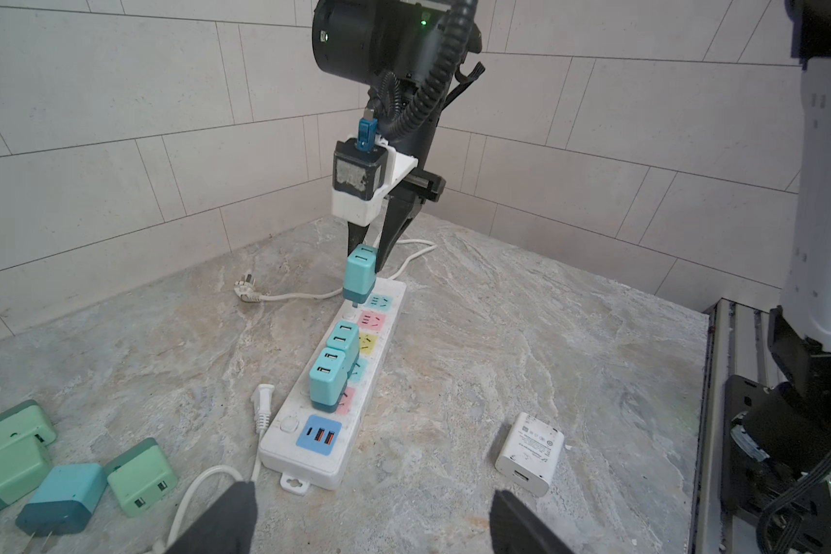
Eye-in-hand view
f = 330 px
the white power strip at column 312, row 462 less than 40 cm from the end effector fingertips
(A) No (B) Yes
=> B
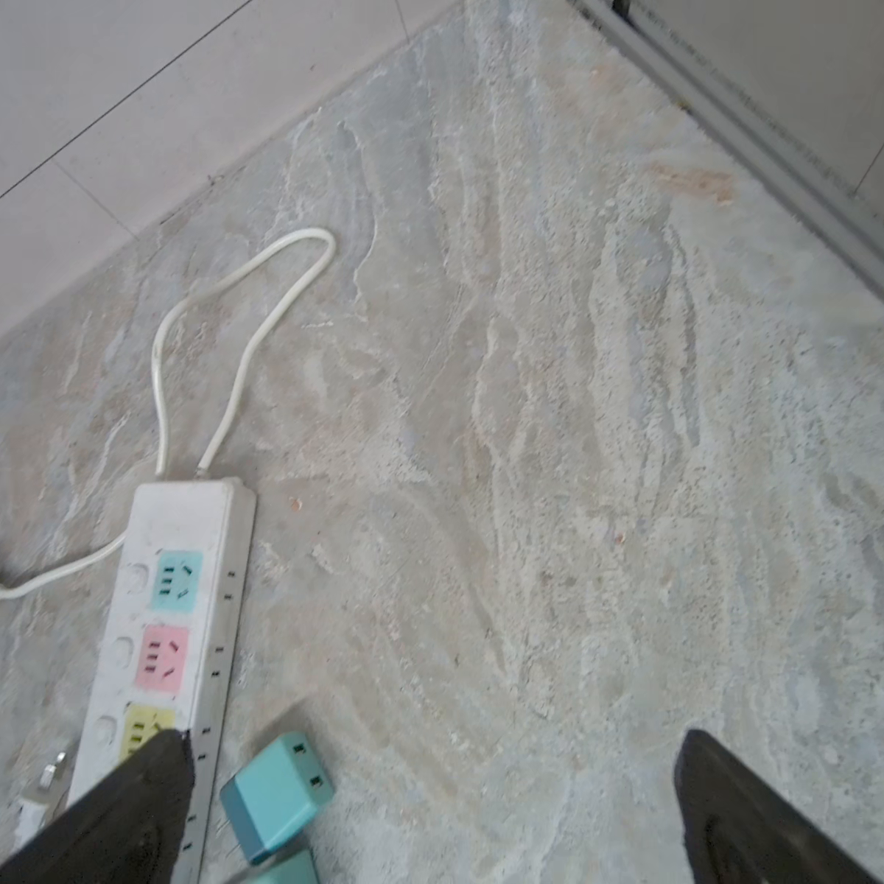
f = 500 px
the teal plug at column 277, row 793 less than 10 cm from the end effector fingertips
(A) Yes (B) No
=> B
